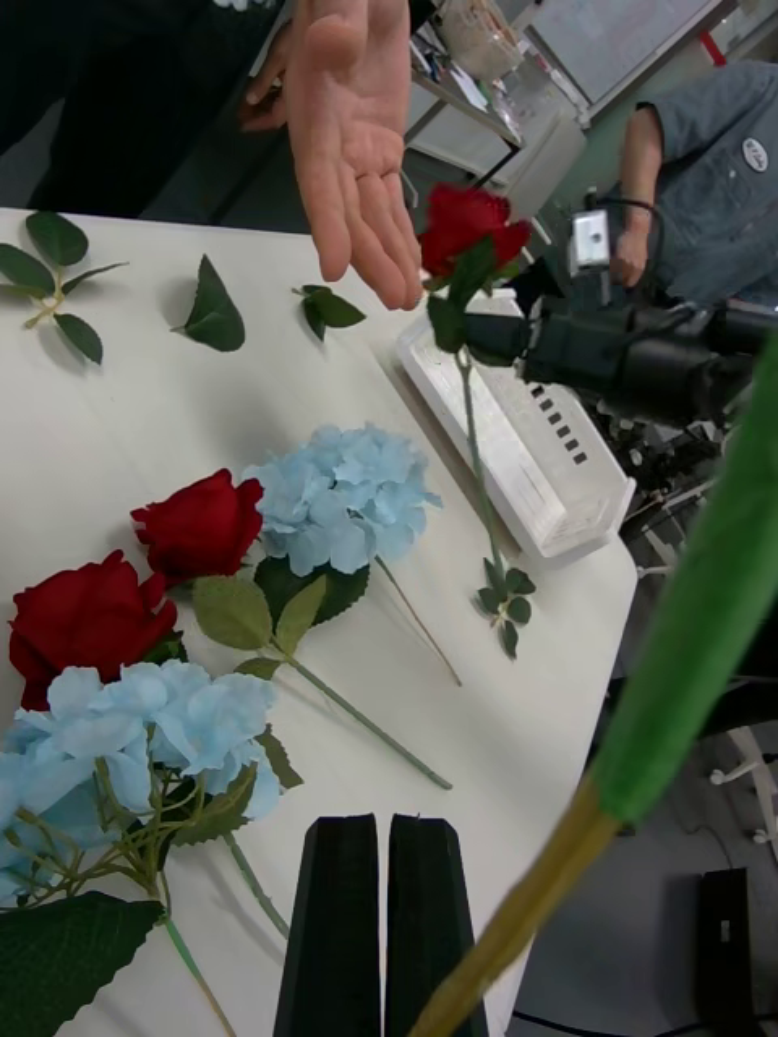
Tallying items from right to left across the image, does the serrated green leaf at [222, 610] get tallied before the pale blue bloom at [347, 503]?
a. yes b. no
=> b.
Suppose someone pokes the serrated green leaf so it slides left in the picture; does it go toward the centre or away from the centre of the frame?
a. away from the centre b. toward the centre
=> a.
